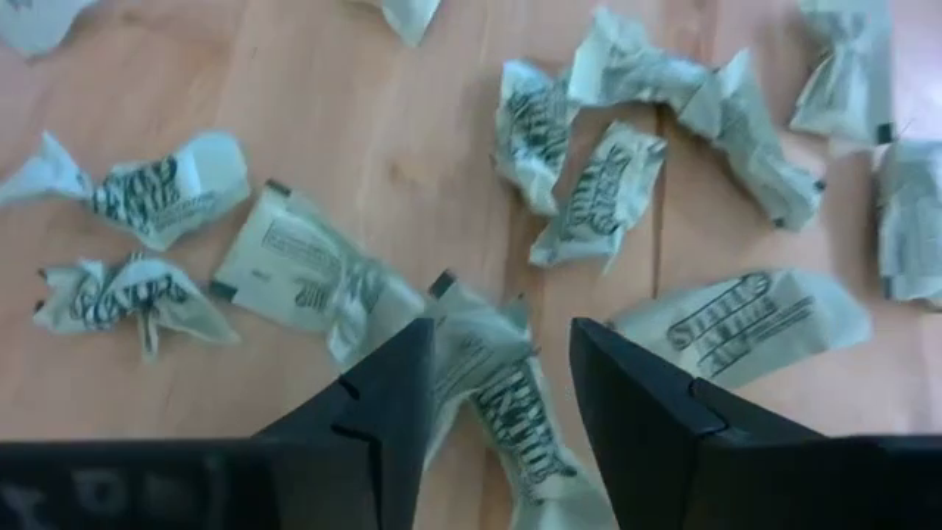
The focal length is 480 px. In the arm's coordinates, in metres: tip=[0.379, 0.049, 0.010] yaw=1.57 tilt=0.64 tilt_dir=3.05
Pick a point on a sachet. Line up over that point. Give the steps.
Sachet: pixel (493, 367)
Spot straight below the gripper: (506, 348)
Gap right in the image ≈ -0.003 m
Gap up in the image ≈ -0.004 m
Image right, in the arm's axes = (cos(yaw), sin(yaw)) = (cos(1.57), sin(1.57)) = (0.001, 1.000)
Image up, in the arm's axes = (-sin(yaw), cos(yaw)) = (-1.000, 0.001)
Move = gap right × image right + gap up × image up = -0.003 × (0.001, 1.000) + (-0.004) × (-1.000, 0.001) = (0.004, -0.003) m
Target = tip + move = (0.379, 0.049) + (0.004, -0.003) = (0.383, 0.046) m
Distance to move = √(0.004² + (-0.003)²) = 0.005 m
Lined up to begin with (within 0.02 m)? 0.005 < 0.02, so yes
